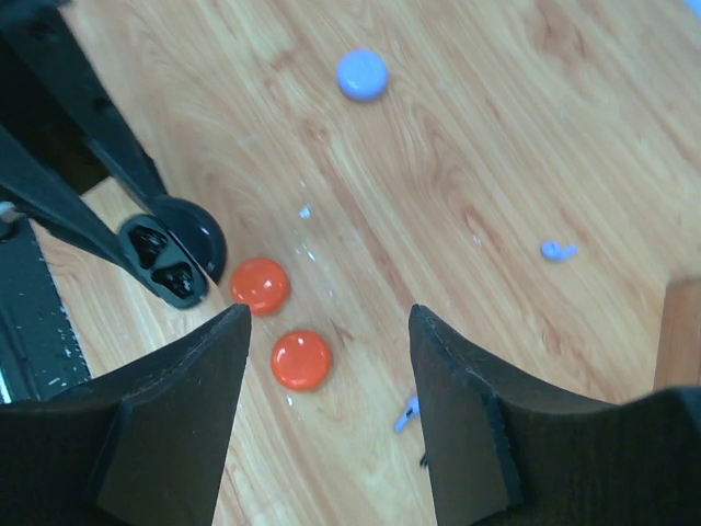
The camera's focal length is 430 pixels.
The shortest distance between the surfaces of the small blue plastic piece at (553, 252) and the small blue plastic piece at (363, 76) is 8.1 in.
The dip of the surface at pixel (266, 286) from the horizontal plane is 5°.
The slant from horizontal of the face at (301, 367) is 0°.
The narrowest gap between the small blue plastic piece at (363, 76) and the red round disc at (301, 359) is 8.8 in.
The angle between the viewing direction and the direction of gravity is 14°.
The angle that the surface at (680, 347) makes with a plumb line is 0°.
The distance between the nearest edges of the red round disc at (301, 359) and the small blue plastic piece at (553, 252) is 8.2 in.
